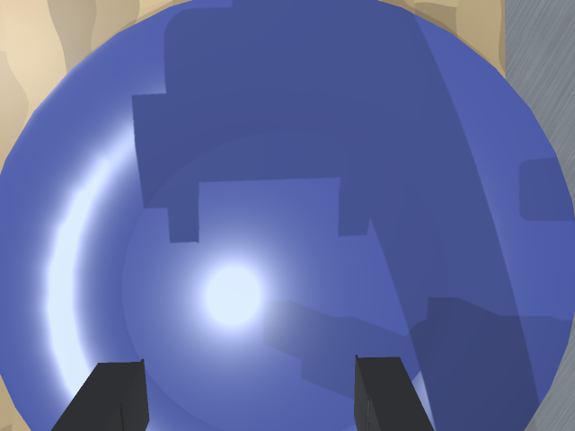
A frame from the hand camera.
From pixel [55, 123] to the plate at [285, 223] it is 10.5 centimetres.
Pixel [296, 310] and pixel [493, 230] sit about 9.8 centimetres from each other.
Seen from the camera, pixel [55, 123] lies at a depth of 19.3 centimetres.
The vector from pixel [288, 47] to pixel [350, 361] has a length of 14.9 centimetres.
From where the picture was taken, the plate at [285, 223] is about 21.6 centimetres away.
